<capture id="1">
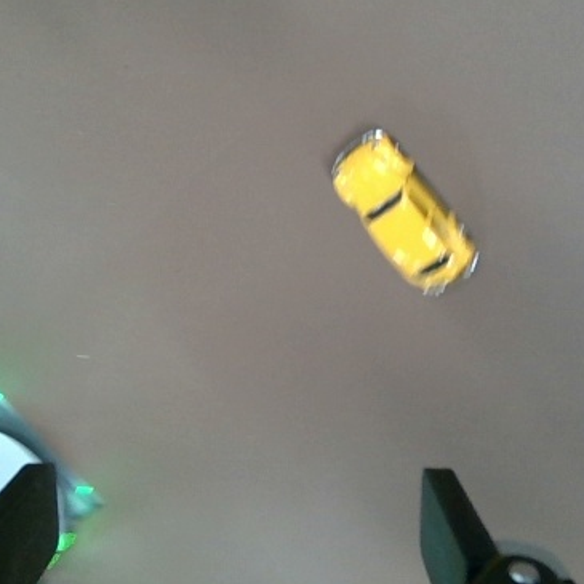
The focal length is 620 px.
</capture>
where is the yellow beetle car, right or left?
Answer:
right
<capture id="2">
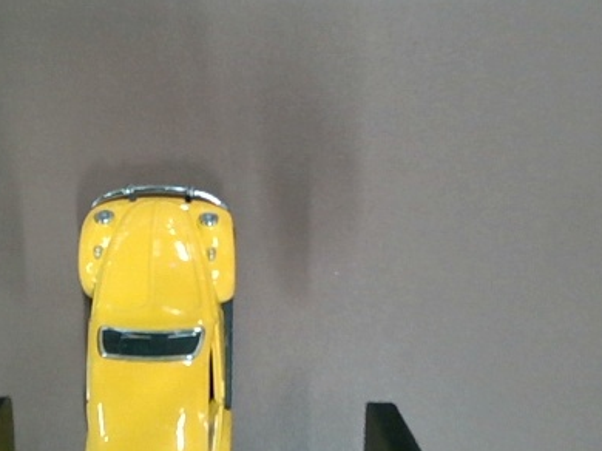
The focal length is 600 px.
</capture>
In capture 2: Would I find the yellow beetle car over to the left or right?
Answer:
left
